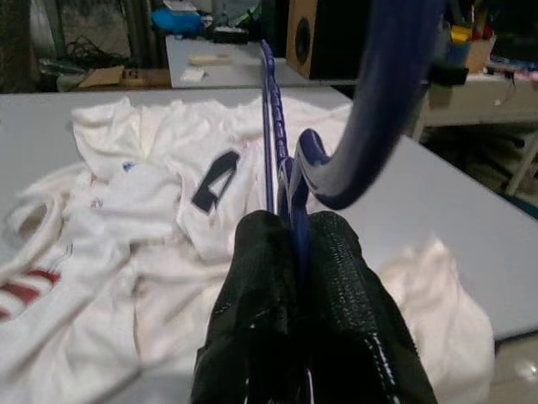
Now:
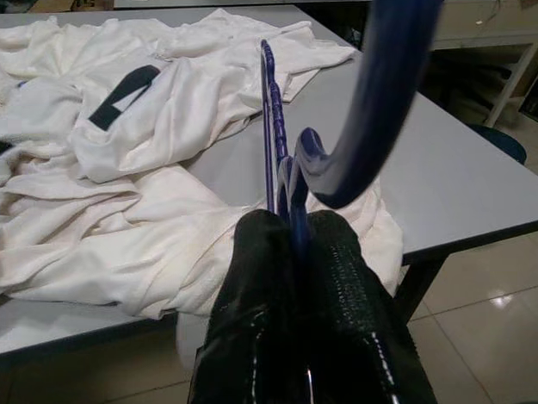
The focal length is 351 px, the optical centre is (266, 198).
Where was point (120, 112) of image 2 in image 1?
[217, 196]
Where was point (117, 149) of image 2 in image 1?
[225, 232]
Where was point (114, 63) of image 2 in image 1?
[194, 145]
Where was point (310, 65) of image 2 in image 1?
hidden
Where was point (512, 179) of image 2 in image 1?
out of view
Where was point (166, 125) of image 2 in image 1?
hidden
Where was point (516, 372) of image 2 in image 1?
out of view
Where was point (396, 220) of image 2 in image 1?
[474, 304]
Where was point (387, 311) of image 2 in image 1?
on the gripper
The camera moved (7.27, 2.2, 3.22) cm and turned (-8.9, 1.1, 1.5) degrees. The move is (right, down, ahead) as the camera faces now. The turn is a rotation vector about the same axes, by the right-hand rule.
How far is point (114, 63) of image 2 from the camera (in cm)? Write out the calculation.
Match in image 1: (194, 145)
Lens distortion: small
Without the rotation = (194, 145) rotated by (8.9, -1.1, -1.5) degrees = (182, 89)
Disparity in x = 182 − 114 = 68 px
Pixels from centre = 182 − 266 = -84 px
Depth = (focal length × move right − pixels from centre × move ahead) / disparity = (351 × 7.27 − (-84) × 3.22) / 68 = (2551.77 − (-270.48)) / 68 = 2822.25 / 68 = 41.5 cm
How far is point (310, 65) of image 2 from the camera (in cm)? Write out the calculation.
Match in image 1: hidden, so can't triangulate
Depth ≈ 51.0 cm
